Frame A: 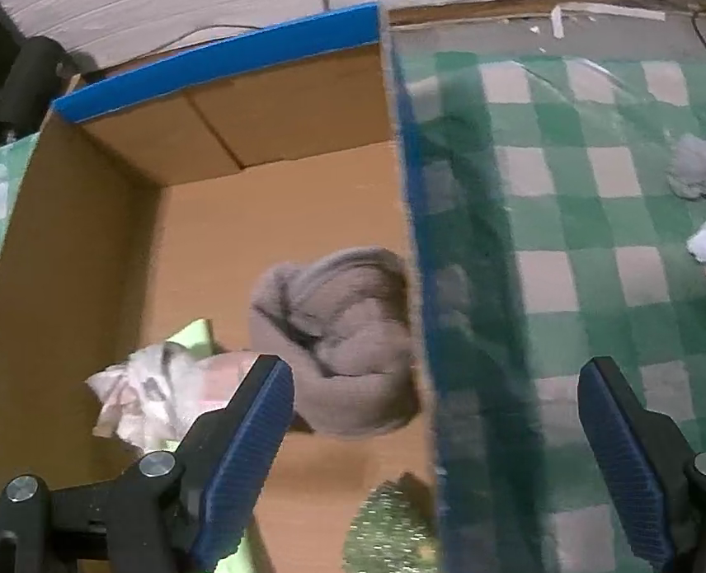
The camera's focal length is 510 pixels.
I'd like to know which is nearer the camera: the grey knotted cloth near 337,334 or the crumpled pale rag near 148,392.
The grey knotted cloth.
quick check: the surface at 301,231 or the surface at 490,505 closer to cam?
The surface at 490,505.
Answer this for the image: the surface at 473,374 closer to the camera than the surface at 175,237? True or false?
True.
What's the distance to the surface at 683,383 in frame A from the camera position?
22.9cm.
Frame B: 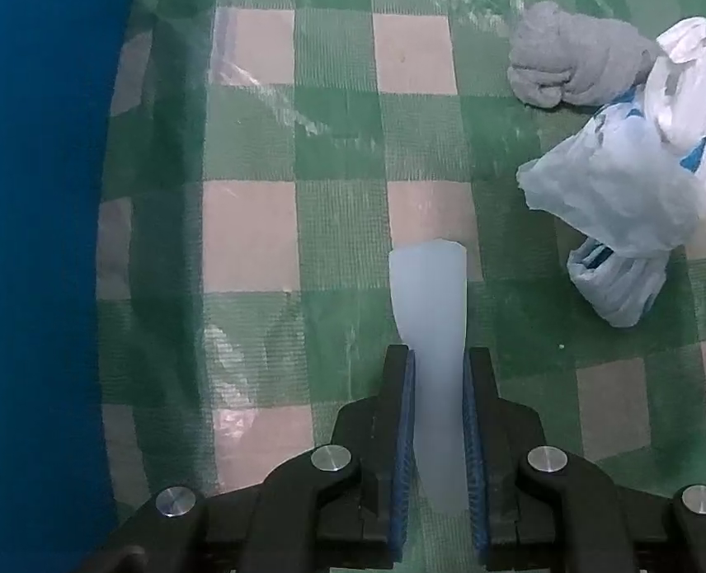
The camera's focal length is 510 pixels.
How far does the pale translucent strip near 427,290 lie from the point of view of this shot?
12.4cm.
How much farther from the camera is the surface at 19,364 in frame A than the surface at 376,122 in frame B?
7.0cm.
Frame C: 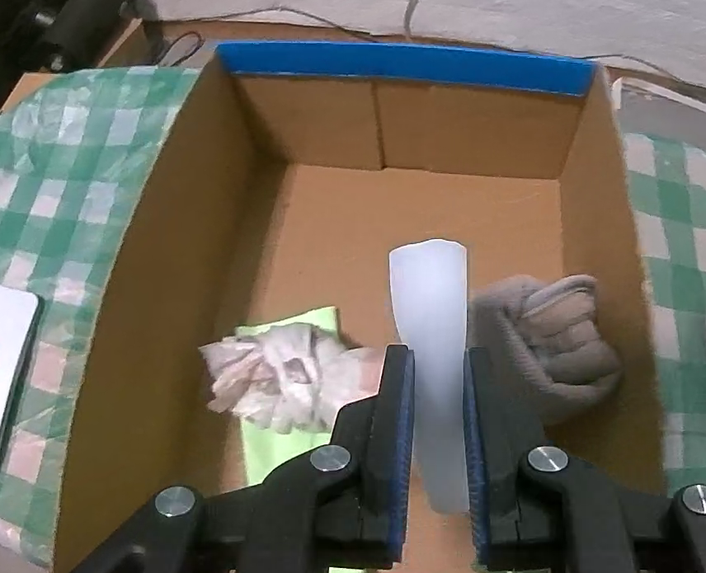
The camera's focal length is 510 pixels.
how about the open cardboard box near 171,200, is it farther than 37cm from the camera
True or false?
False.
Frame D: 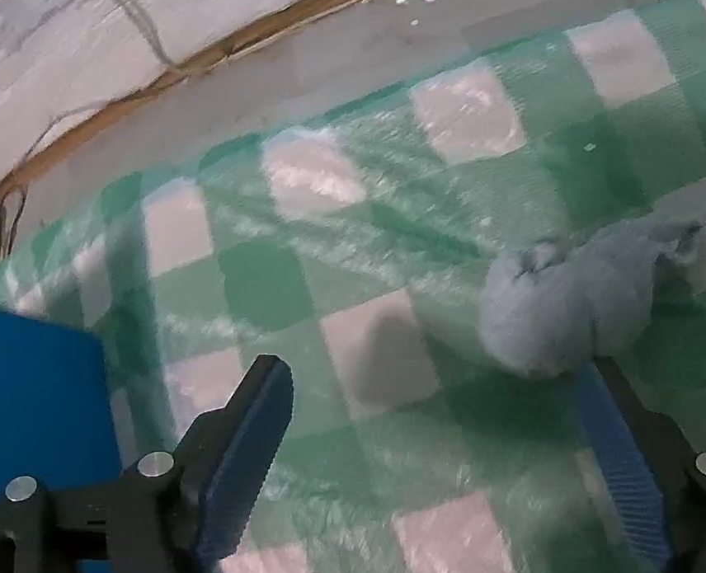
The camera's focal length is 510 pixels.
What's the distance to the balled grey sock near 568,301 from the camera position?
11.7cm.
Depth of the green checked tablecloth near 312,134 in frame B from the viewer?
16.3cm.
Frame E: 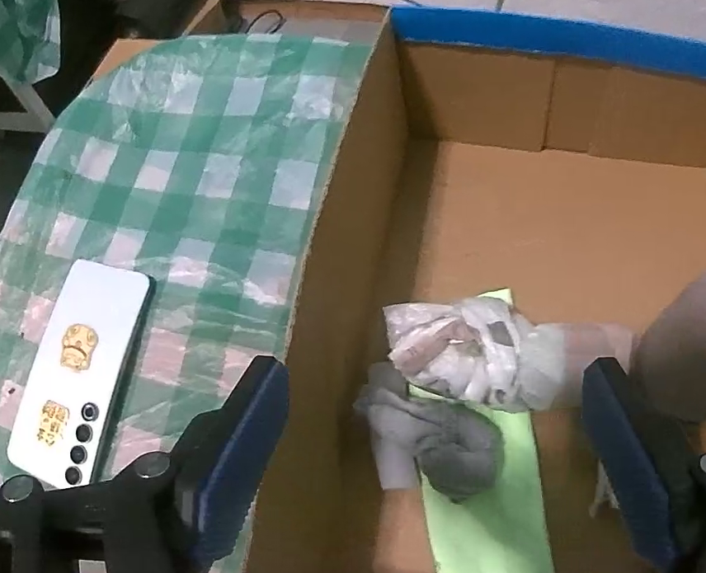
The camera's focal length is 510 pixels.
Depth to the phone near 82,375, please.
30.4cm.
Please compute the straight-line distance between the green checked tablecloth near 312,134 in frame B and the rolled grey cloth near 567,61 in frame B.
9.0cm.
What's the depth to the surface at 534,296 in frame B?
16.7cm.
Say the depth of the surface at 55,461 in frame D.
15.4cm.
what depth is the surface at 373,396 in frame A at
17.7cm.
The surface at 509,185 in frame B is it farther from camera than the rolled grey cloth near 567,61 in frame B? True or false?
True.
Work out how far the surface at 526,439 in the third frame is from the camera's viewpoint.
8.7cm.
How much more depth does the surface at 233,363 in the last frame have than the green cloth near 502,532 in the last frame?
8.5cm.
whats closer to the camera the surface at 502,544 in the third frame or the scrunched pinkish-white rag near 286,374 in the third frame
The surface at 502,544 in the third frame.
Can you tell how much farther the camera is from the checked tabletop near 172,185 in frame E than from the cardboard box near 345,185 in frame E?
14.6cm.
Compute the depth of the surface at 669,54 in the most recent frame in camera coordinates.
21.2cm.
